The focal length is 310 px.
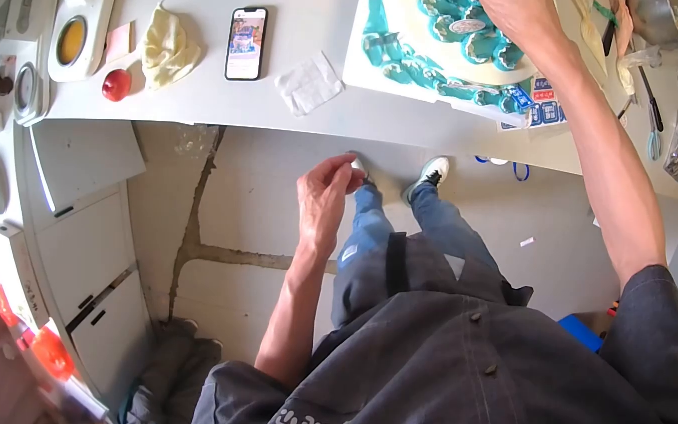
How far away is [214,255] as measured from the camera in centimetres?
151.7

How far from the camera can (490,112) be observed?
422 mm

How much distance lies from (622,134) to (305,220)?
0.376 m

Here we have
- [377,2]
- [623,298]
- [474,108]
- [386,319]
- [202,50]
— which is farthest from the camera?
[202,50]

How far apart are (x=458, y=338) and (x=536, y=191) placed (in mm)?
1518

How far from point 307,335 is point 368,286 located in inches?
4.83

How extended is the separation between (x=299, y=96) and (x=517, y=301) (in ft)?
1.815

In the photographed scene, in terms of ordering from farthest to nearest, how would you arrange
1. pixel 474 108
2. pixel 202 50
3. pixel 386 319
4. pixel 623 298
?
1. pixel 202 50
2. pixel 474 108
3. pixel 386 319
4. pixel 623 298

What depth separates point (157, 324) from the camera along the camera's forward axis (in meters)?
1.600

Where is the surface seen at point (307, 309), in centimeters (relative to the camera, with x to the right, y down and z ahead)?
(-4.3, 12.8, 39.3)

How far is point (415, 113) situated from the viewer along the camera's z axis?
1.859 feet

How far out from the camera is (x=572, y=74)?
18.7 centimetres

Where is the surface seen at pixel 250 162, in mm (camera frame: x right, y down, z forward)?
(-419, -227, 1394)

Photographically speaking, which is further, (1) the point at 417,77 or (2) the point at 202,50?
(2) the point at 202,50

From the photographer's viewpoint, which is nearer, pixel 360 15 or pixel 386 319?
pixel 386 319

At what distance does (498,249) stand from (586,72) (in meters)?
1.581

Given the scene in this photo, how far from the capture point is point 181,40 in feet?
1.618

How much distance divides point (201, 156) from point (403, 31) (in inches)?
49.14

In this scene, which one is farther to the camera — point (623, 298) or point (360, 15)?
point (360, 15)

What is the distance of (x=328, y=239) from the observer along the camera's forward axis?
394mm

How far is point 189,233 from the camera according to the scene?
1.486 meters

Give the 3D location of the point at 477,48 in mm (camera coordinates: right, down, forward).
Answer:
(167, -199, 311)

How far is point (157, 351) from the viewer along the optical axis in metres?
1.421
